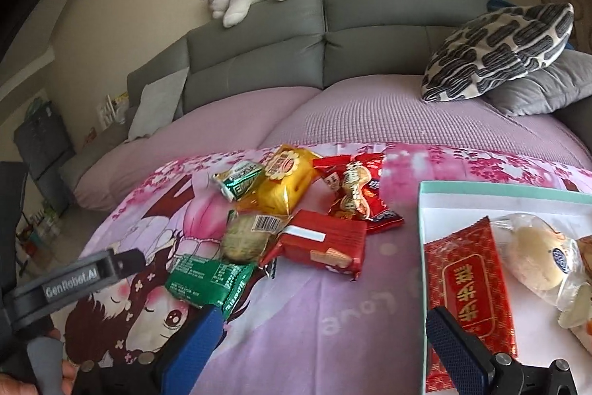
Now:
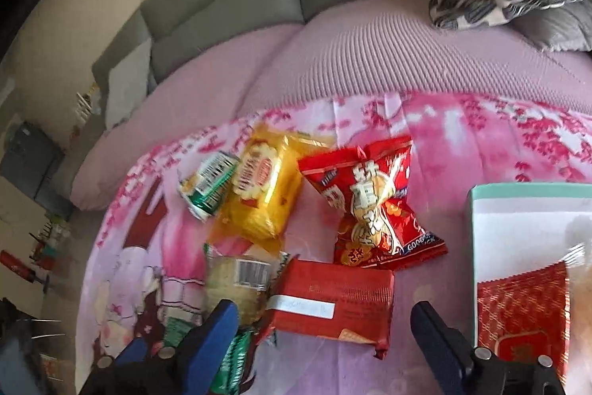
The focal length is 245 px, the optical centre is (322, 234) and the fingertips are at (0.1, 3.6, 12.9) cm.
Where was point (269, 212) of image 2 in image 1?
[287, 189]
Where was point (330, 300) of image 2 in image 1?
[323, 232]
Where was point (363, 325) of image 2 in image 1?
[344, 247]
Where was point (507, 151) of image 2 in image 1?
[456, 176]
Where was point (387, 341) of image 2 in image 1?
[360, 266]
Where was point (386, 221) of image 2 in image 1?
[364, 199]
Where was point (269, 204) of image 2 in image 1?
[288, 185]
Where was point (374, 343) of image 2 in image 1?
[350, 262]
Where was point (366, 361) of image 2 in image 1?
[343, 289]
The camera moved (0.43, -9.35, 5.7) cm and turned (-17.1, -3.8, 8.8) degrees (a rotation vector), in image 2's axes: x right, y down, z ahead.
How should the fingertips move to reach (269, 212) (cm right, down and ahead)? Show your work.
Match in image 1: (287, 189)
Lens distortion: small
Corrected for the turn = (287, 189) rotated by (17.1, 3.8, -8.8) degrees = (288, 113)
Disparity in y = 113 - 212 = -99 px
Pixels from centre = 113 - 234 = -121 px
Depth = (focal length * move down - pixels from centre * move ahead) / disparity = (245 * (-9.35) - (-121) * 5.7) / (-99) = (-2290.75 - (-689.7)) / (-99) = -1601.05 / (-99) = 16.2 cm
Right of the camera = (x - centre x) * depth / focal length = (269 - 322) * 16.2 / 245 = -3.5 cm
Down from the camera = (y - centre y) * depth / focal length = (212 - 234) * 16.2 / 245 = -1.5 cm
From the fingertips = (right, down, depth) - fingertips = (-3.5, -1.5, 16.2) - (0.1, 3.6, 12.9) = (-3.6, -5.1, 3.3) cm
Between the fingers? no
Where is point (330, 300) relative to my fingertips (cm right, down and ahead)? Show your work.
Match in image 1: (323, 232)
Lens distortion: small
Corrected for the turn = (323, 232) rotated by (17.1, 3.8, -8.8) degrees = (334, 155)
Disparity in y = 155 - 300 = -145 px
Pixels from centre = 155 - 234 = -79 px
Depth = (focal length * move down - pixels from centre * move ahead) / disparity = (245 * (-9.35) - (-79) * 5.7) / (-145) = (-2290.75 - (-450.3)) / (-145) = -1840.45 / (-145) = 12.7 cm
Right of the camera = (x - centre x) * depth / focal length = (330 - 322) * 12.7 / 245 = 0.4 cm
Down from the camera = (y - centre y) * depth / focal length = (300 - 234) * 12.7 / 245 = 3.4 cm
From the fingertips = (right, down, depth) - fingertips = (0.4, 3.4, 12.7) - (0.1, 3.6, 12.9) = (0.3, -0.2, -0.2) cm
Between the fingers? yes
